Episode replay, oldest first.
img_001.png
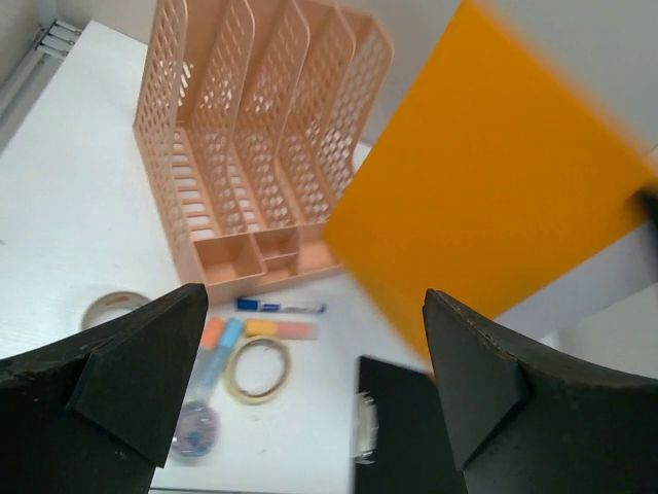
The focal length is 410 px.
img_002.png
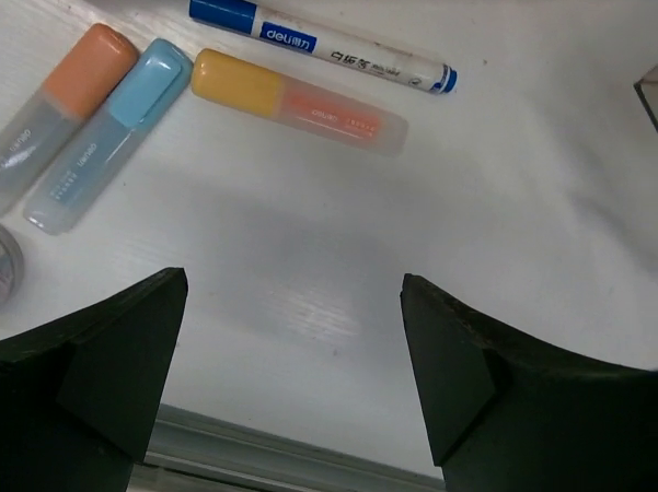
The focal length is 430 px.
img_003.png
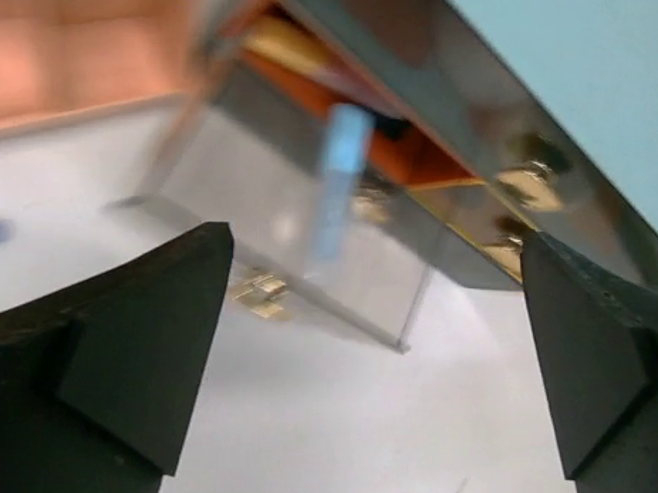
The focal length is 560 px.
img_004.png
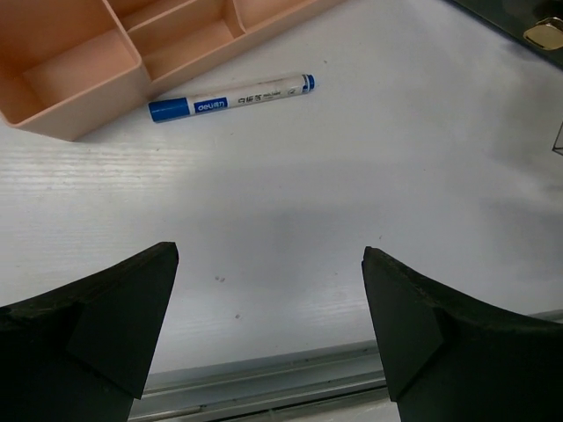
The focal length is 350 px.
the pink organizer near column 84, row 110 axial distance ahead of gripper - 109 millimeters.
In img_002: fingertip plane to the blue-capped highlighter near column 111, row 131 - 92 millimeters.
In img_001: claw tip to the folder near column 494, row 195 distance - 234 millimeters.
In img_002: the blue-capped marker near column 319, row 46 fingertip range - 131 millimeters.
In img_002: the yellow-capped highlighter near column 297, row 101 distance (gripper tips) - 111 millimeters.
